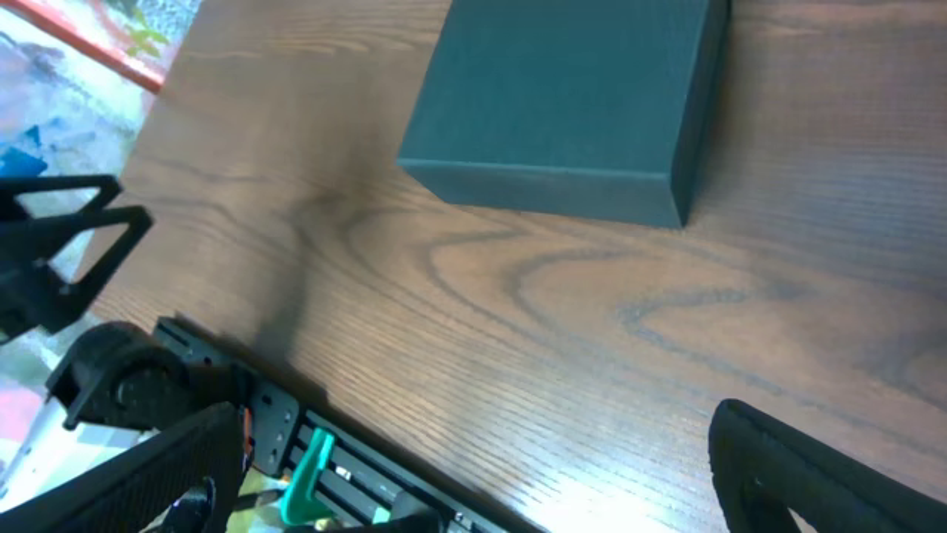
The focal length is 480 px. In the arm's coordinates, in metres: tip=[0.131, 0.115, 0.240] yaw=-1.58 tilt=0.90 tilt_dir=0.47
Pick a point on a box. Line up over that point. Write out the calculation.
Box: at (567, 95)
Spot straight below the gripper: (670, 436)
Offset right in the image ≈ -0.025 m
Offset up in the image ≈ 0.208 m
Image right, in the arm's axes = (cos(yaw), sin(yaw)) = (cos(-1.58), sin(-1.58)) = (-0.009, -1.000)
Image up, in the arm's axes = (-sin(yaw), cos(yaw)) = (1.000, -0.009)
Move = offset right × image right + offset up × image up = -0.025 × (-0.009, -1.000) + 0.208 × (1.000, -0.009) = (0.208, 0.023) m
New position = tip + move = (0.131, 0.115) + (0.208, 0.023) = (0.339, 0.138) m
Distance to move = √(0.208² + 0.023²) = 0.209 m
Lined up already (within 0.02 m)? 0.209 ≥ 0.02, so no
